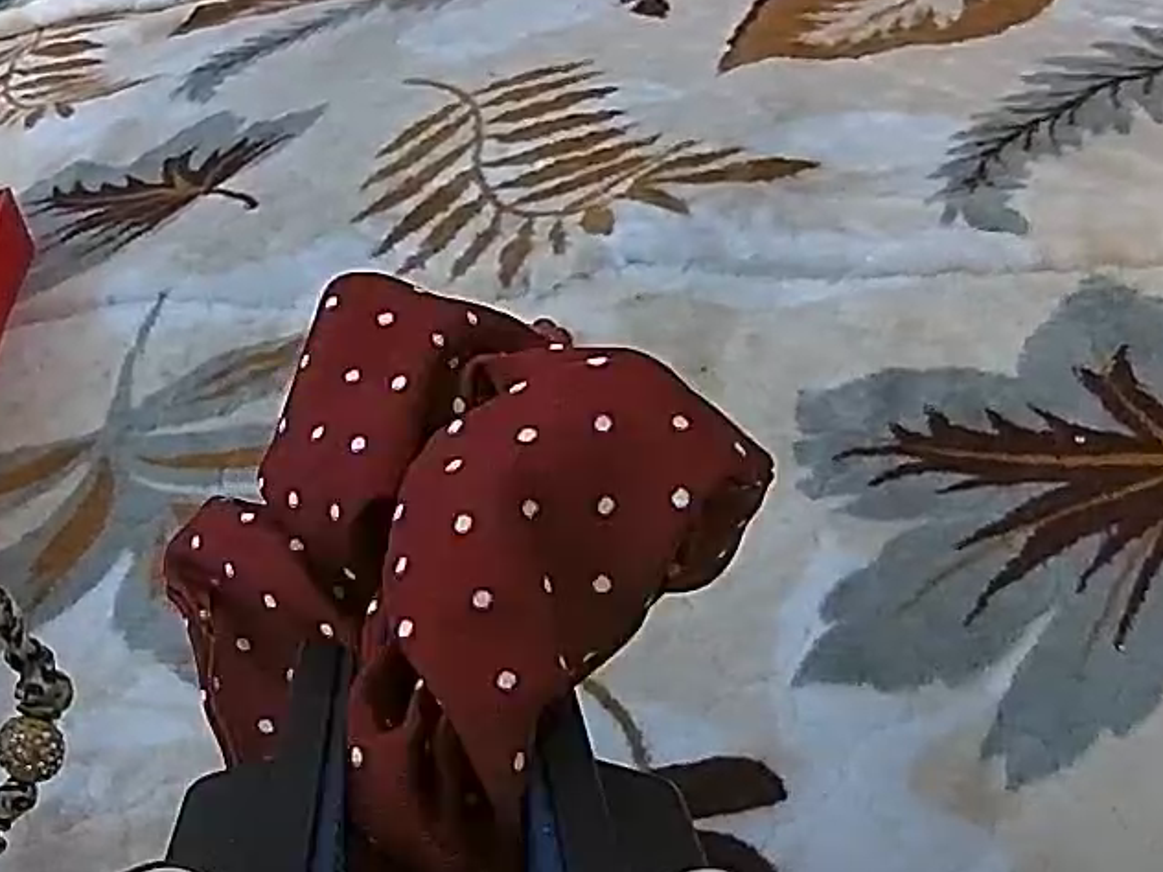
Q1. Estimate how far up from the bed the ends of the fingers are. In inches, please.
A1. The tips are 3.1 in up.

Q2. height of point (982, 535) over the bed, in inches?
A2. Its height is 0.0 in.

